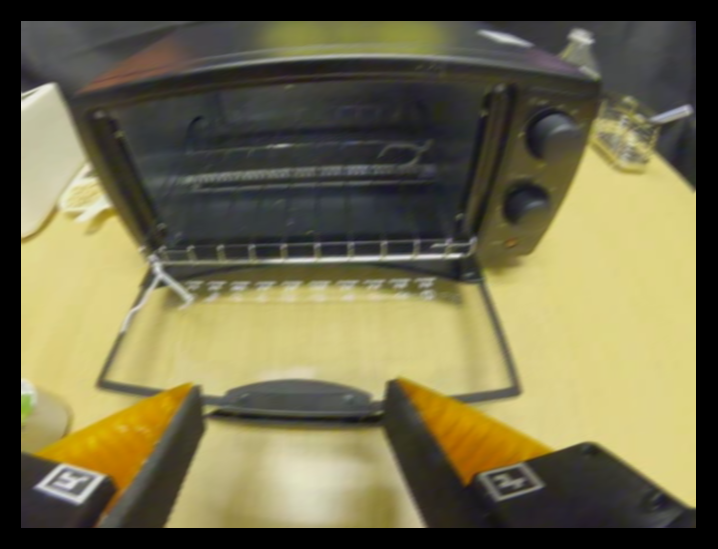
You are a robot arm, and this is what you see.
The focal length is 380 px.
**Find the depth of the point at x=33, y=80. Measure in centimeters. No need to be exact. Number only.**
47

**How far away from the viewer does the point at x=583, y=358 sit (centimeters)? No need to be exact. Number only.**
24

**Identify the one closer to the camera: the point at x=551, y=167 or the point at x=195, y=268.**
point at x=551, y=167

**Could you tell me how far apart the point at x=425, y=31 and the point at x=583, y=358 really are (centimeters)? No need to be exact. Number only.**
29

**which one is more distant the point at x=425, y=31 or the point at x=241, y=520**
point at x=425, y=31

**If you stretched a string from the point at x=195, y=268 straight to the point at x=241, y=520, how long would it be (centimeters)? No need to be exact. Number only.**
22

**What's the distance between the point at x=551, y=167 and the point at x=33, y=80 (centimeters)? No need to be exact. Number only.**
93

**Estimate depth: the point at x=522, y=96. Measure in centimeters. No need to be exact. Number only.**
17

